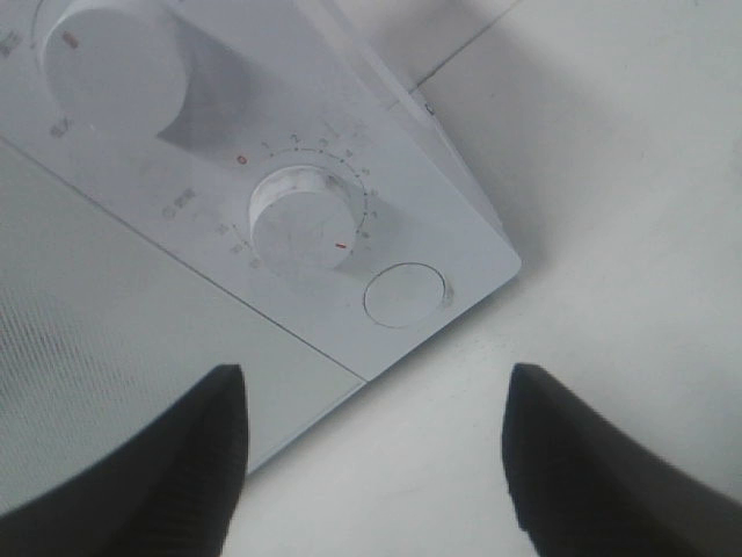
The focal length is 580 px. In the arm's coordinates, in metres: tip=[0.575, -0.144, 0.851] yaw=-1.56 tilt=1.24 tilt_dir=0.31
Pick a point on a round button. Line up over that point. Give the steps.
Round button: pixel (404, 294)
Going straight down, the gripper lands at: (598, 545)
Error right in the image ~ -0.038 m
Error up in the image ~ 0.096 m
Image right, in the arm's axes = (cos(yaw), sin(yaw)) = (cos(-1.56), sin(-1.56)) = (0.011, -1.000)
Image up, in the arm's axes = (-sin(yaw), cos(yaw)) = (1.000, 0.011)
Move = error right * image right + error up * image up = -0.038 * (0.011, -1.000) + 0.096 * (1.000, 0.011) = (0.096, 0.039) m
Target = tip + move = (0.575, -0.144) + (0.096, 0.039) = (0.671, -0.105) m
Length of the move = sqrt(0.096**2 + 0.039**2) = 0.104 m
Lined up to begin with (within 0.02 m)? 0.104 >= 0.02, so no
